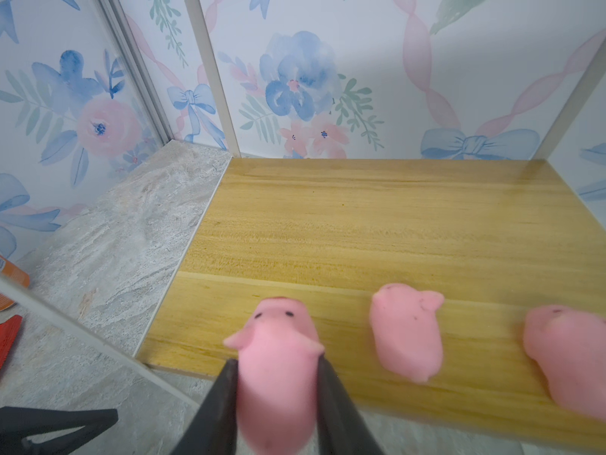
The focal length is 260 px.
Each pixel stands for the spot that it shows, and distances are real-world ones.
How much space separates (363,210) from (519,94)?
0.316 meters

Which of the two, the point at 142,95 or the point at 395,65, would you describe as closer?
the point at 395,65

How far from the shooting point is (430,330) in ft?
0.412

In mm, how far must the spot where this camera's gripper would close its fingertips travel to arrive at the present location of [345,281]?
87

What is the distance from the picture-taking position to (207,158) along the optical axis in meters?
0.575

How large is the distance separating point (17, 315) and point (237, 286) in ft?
1.297

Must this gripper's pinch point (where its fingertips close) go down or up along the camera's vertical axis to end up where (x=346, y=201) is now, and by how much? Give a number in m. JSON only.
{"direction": "up", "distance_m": 0.070}

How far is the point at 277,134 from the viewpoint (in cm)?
54.2

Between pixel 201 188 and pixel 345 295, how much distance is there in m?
0.431

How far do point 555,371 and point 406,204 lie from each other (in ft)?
0.399

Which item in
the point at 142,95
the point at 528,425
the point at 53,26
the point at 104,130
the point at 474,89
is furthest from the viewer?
the point at 142,95

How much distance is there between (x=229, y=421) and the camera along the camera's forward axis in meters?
0.063

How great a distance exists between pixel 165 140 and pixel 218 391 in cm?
73.6

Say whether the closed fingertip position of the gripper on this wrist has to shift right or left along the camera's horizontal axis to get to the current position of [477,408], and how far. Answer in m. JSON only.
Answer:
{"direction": "right", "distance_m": 0.091}

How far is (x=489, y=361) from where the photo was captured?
0.456ft

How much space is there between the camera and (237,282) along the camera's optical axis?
0.563ft

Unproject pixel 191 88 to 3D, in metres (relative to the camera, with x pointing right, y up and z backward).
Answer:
(-0.253, 0.294, -0.551)

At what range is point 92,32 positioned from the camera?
18.63 inches

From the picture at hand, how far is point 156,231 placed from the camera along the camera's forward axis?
431 mm

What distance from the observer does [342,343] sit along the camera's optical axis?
0.145 meters

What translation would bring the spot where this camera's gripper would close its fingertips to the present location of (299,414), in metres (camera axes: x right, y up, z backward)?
(0.010, -0.001, 0.019)

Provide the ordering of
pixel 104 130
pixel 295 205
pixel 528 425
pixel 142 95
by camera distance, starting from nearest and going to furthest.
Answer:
pixel 528 425
pixel 295 205
pixel 104 130
pixel 142 95

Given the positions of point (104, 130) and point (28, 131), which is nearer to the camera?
point (28, 131)

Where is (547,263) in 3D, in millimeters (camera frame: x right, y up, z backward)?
(151, -21, -175)

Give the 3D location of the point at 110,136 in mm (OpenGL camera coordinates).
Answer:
(-452, 200, -551)

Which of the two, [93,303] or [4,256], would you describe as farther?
[4,256]

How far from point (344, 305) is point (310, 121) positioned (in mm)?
414
